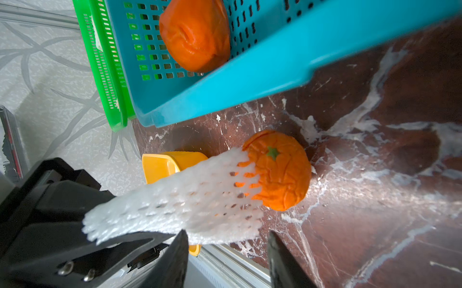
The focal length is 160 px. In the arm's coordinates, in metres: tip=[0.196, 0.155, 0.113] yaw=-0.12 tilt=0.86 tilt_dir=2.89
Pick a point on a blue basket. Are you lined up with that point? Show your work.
Blue basket: at (291, 36)
Where the gripper would land if lowered straight down: (259, 212)
Gap right in the image: about 0.025 m
Gap up in the image: about 0.092 m
Image right, in the arm's axes = (cos(yaw), sin(yaw)) = (cos(-0.12), sin(-0.12)) = (0.993, -0.120)
Image up, in the arm's axes = (-sin(yaw), cos(yaw)) = (0.120, 0.993)
Move = gap right * image right + gap up * image up = 0.025 * (0.993, -0.120) + 0.092 * (0.120, 0.993) = (0.036, 0.088) m
Target = tip + move = (0.196, 0.155) + (0.036, 0.088) = (0.232, 0.243) m
Length of the move = sqrt(0.036^2 + 0.088^2) = 0.095 m
Lined up (within 0.02 m)? 0.095 >= 0.02, so no
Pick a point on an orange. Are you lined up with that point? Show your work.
Orange: at (193, 21)
Where the gripper would land if lowered straight down: (259, 212)
Gap right in the image: about -0.098 m
Gap up in the image: about 0.126 m
Image right, in the arm's axes = (cos(yaw), sin(yaw)) = (cos(-0.12), sin(-0.12)) = (0.993, -0.120)
Image up, in the arm's axes = (-sin(yaw), cos(yaw)) = (0.120, 0.993)
Move = gap right * image right + gap up * image up = -0.098 * (0.993, -0.120) + 0.126 * (0.120, 0.993) = (-0.082, 0.137) m
Target = tip + move = (0.196, 0.155) + (-0.082, 0.137) = (0.114, 0.292) m
Length of the move = sqrt((-0.082)^2 + 0.137^2) = 0.160 m
Lined up (within 0.02 m)? 0.160 >= 0.02, so no
